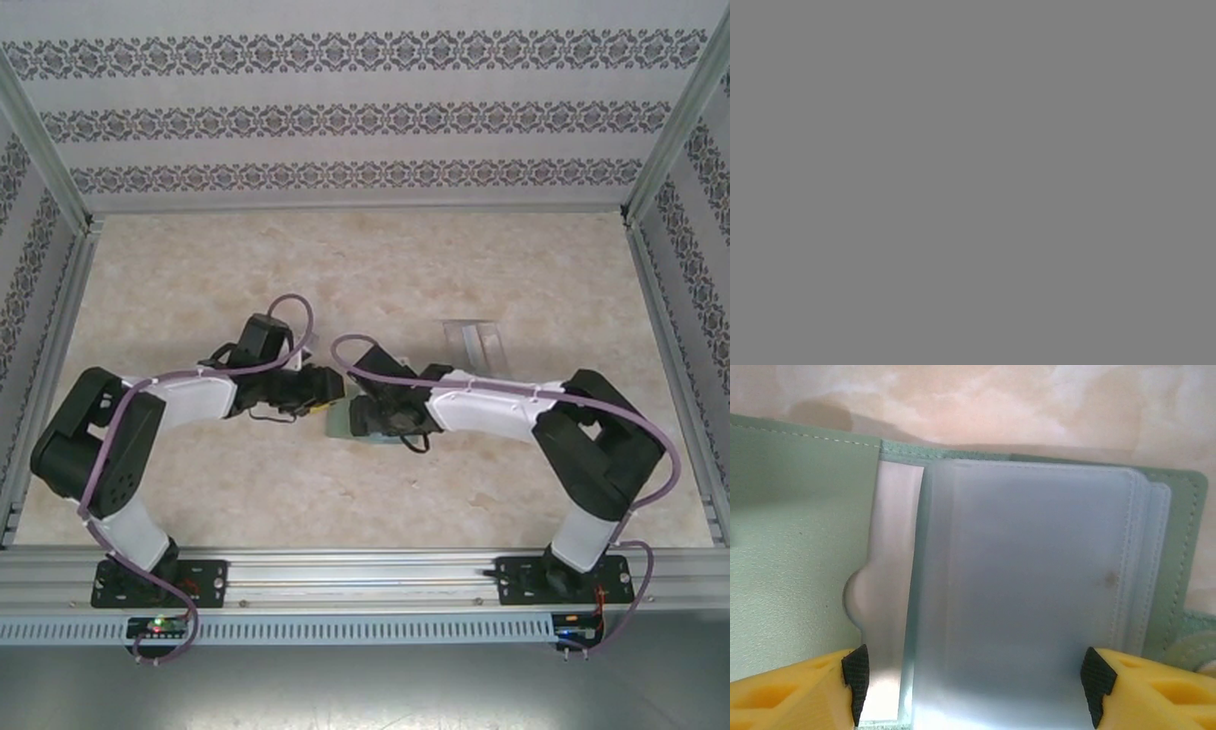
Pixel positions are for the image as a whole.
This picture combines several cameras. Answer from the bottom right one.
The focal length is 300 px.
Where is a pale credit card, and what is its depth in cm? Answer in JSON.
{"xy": [898, 556], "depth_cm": 10.8}
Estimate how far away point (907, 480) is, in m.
0.10
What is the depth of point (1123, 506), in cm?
9.2
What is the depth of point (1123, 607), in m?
0.09
